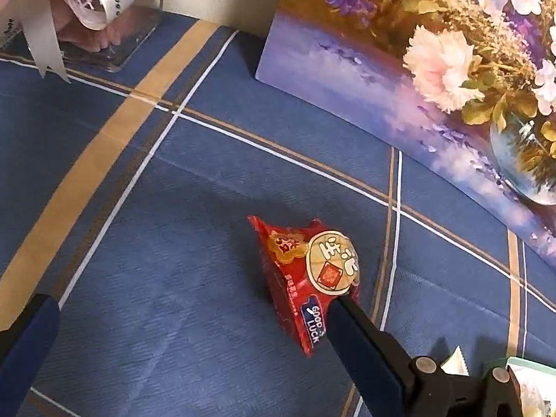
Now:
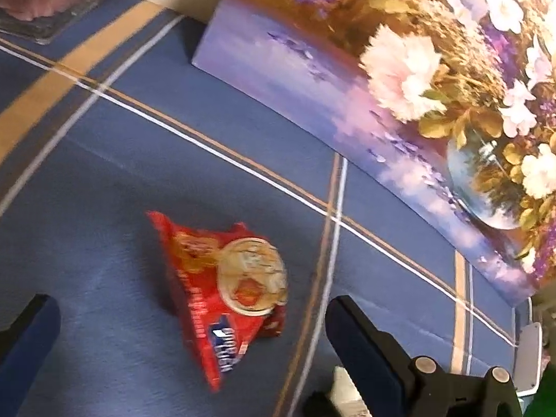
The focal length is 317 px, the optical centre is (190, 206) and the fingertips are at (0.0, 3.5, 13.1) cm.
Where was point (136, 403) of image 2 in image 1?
[238, 380]
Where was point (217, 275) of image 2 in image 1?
[305, 264]
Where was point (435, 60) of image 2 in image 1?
[469, 52]
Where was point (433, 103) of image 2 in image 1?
[472, 92]
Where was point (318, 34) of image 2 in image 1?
[363, 41]
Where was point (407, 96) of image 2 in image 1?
[448, 88]
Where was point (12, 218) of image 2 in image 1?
[116, 231]
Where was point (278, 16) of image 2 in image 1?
[326, 28]
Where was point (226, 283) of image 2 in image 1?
[313, 270]
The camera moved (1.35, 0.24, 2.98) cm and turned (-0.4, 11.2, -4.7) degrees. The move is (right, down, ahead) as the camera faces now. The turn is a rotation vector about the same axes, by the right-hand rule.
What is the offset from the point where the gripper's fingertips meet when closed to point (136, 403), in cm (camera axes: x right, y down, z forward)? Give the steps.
Same point in image 1: (238, 380)
Lens distortion: too large to triangulate
Depth by eye ≈ 13.1 cm
Right of the camera ≈ -2.7 cm
Down from the camera ≈ 9.6 cm
Offset = (right, down, depth) - fingertips = (-2.7, 9.6, 13.1) - (0.0, 3.5, 13.1) = (-2.7, 6.1, 0.0) cm
Would the fingertips close on that exact spot? no
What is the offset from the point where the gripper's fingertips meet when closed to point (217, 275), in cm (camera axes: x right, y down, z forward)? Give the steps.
Same point in image 1: (305, 264)
Lens distortion: too large to triangulate
Depth by eye ≈ 12.2 cm
Right of the camera = (x - centre x) * depth / focal length = (217 - 190) * 12.2 / 317 = 1.0 cm
Down from the camera = (y - centre y) * depth / focal length = (275 - 206) * 12.2 / 317 = 2.7 cm
Offset = (right, down, depth) - fingertips = (1.0, 2.7, 12.2) - (0.0, 3.5, 13.1) = (1.0, -0.8, -0.9) cm
Would the fingertips close on that exact spot? yes
